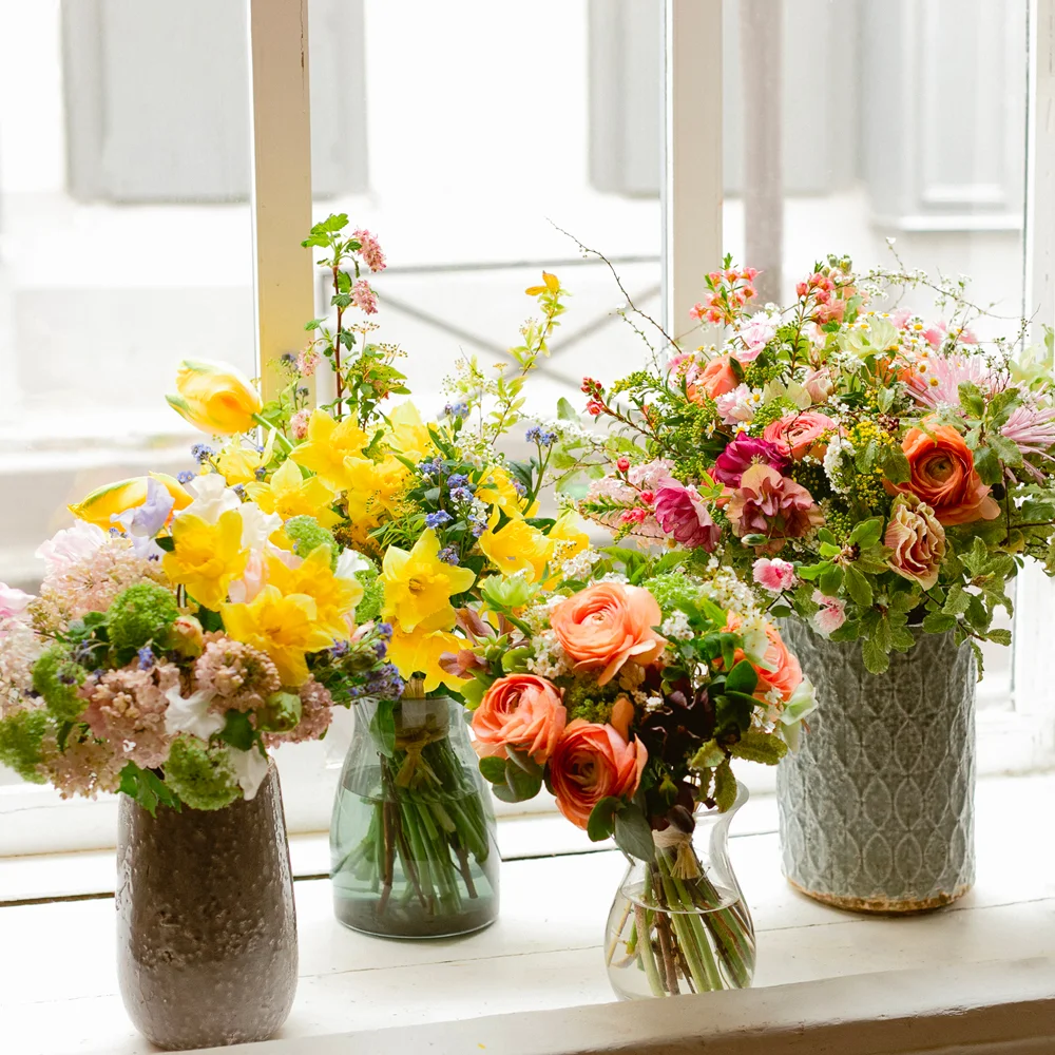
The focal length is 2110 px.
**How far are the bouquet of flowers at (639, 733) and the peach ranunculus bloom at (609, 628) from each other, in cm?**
6.0 cm

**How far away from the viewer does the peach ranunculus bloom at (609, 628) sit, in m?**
1.137 m

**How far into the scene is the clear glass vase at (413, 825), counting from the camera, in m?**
1.327 m

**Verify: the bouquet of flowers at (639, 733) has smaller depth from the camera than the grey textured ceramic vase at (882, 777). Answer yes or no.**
yes

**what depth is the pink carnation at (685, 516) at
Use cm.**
128.7 cm

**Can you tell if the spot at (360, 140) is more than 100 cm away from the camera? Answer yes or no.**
yes

